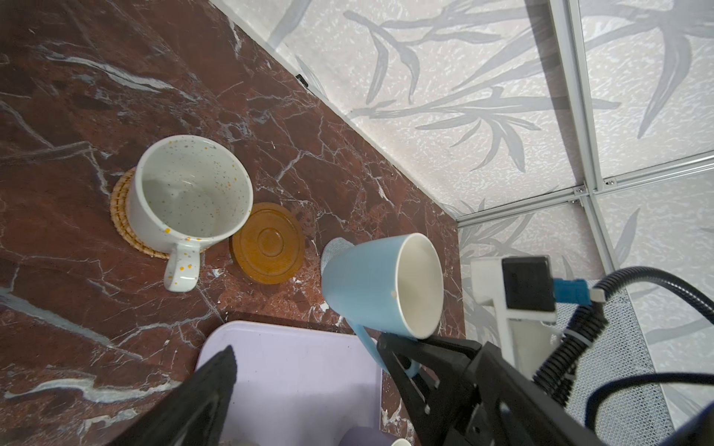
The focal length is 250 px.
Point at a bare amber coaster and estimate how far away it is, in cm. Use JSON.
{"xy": [267, 243], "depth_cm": 35.3}
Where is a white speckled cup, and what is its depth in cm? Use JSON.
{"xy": [189, 188], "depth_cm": 28.7}
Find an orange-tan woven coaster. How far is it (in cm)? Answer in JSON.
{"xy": [120, 210], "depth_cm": 24.9}
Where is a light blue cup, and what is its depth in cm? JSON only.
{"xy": [380, 285], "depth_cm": 19.9}
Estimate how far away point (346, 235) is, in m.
0.480
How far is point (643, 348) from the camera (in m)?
0.546
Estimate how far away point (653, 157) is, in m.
0.616
